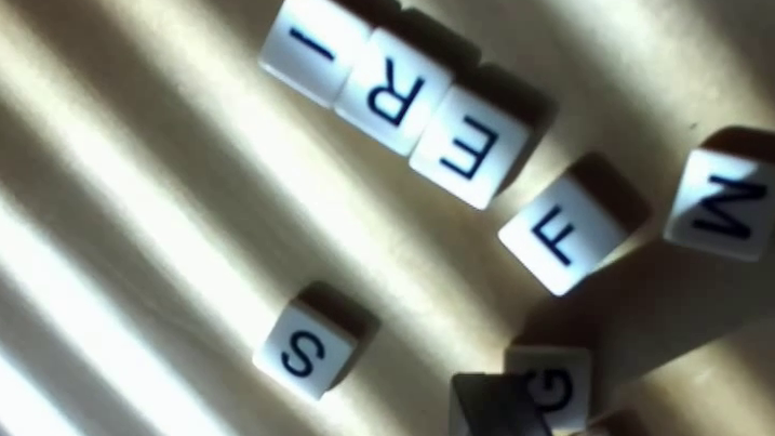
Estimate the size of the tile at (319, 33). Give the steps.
True span ≈ 1.8 cm
Edges: (287, 84), (338, 3)
Span in pixels = √((338 − 287)² + (84 − 3)²) = 96 px
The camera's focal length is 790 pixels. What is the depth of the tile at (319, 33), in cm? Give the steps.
Depth = focal length × true span / span in pixels = 790 × 1.8 / 96 = 14.8 cm
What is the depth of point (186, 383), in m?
0.195
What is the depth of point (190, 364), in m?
0.193
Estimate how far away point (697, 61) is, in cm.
14.9
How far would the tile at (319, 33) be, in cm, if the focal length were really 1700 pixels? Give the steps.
Depth = focal length × true span / span in pixels = 1700 × 1.8 / 96 = 31.9 cm
